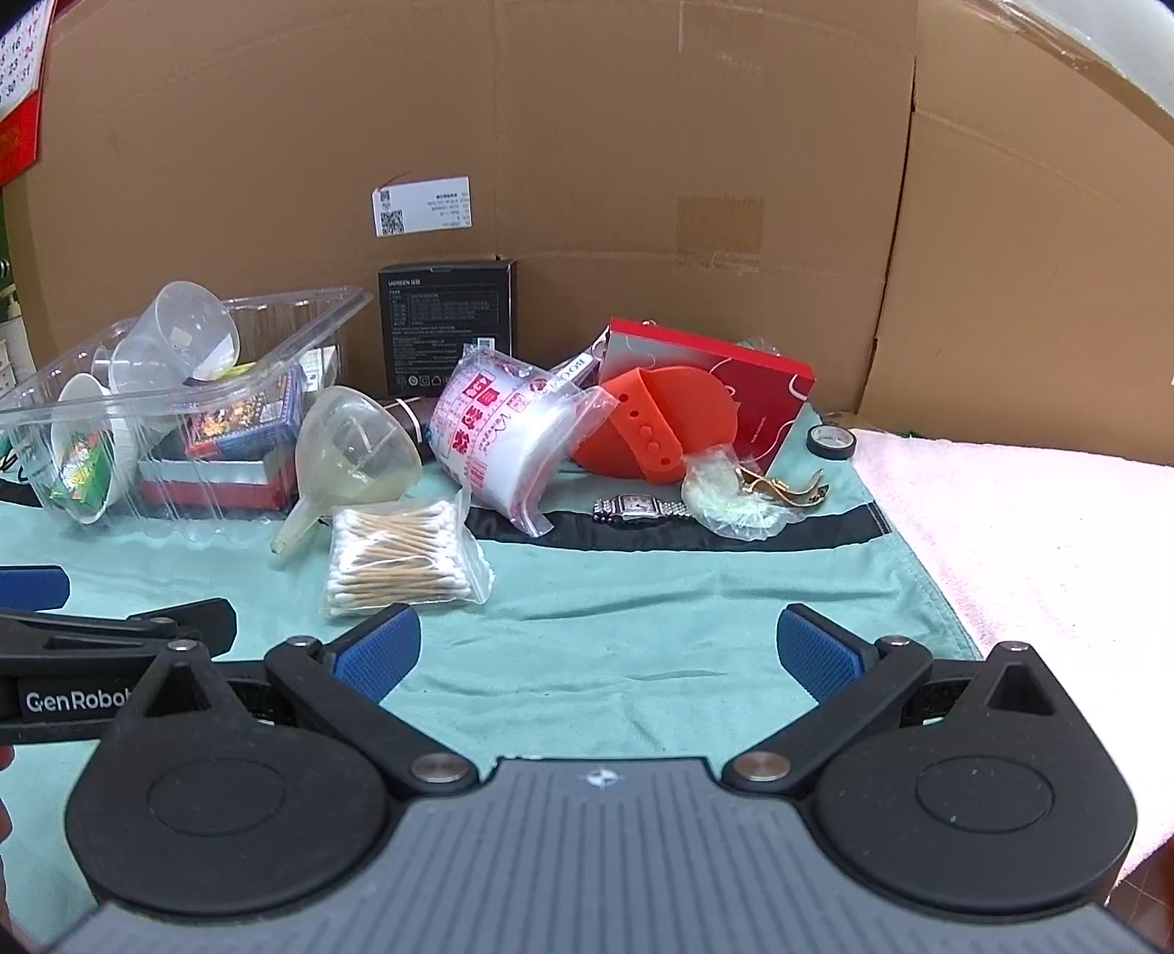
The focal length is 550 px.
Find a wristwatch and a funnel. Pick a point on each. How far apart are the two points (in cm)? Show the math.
Wristwatch: pixel (625, 508), depth ≈ 35.9 cm
Funnel: pixel (356, 455), depth ≈ 30.8 cm
Offset in the image plane ≈ 16.8 cm
Depth offset = 35.9 − 30.8 = 5.1 cm
Total distance = √(offset in the image plane² + depth offset²) = √(16.8² + 5.1²) = 17.6 cm
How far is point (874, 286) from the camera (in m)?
0.429
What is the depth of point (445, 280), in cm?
37.4
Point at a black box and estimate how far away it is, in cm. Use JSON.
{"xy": [438, 310], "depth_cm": 38.4}
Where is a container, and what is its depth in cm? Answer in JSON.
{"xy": [210, 468], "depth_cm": 31.5}
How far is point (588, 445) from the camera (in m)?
0.372
